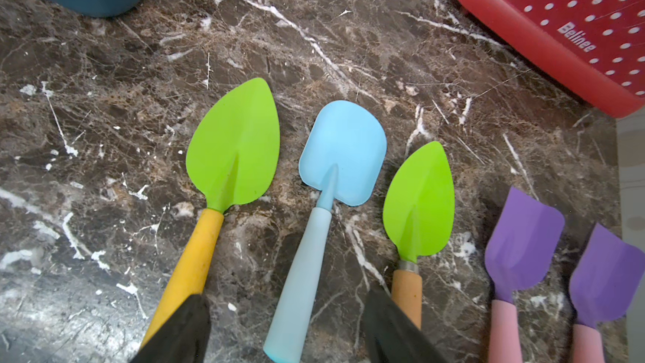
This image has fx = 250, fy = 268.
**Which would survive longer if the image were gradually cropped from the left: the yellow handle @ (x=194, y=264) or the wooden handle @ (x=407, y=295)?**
the wooden handle

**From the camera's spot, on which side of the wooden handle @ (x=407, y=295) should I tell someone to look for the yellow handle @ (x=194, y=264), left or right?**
left

